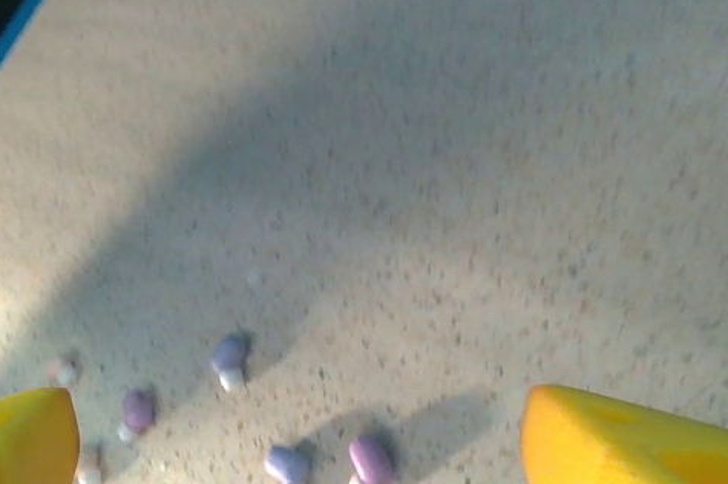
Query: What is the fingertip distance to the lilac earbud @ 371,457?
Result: 178 millimetres from the fingertips.
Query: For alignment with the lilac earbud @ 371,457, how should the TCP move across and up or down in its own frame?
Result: The gripper should go 33 millimetres to the right and 137 millimetres down.
